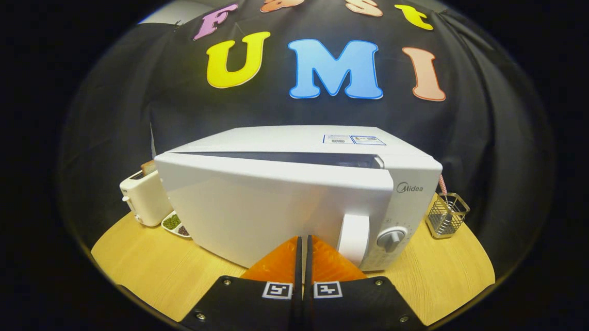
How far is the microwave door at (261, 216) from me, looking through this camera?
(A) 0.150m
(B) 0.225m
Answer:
(A)
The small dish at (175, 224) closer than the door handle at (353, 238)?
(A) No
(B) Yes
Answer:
(A)
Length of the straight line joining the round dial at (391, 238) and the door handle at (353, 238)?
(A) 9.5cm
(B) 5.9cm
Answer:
(A)
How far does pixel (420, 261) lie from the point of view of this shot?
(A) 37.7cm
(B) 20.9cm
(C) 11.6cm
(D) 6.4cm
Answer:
(B)
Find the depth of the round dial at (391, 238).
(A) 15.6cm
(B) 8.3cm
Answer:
(A)
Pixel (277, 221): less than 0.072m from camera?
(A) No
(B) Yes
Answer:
(A)
